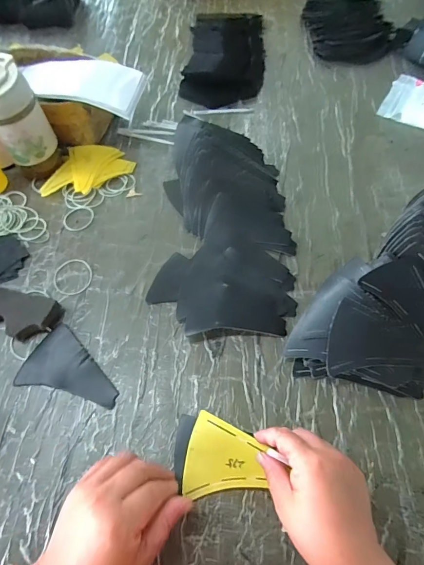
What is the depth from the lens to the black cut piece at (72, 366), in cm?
42.8
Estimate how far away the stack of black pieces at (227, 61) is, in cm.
71.8
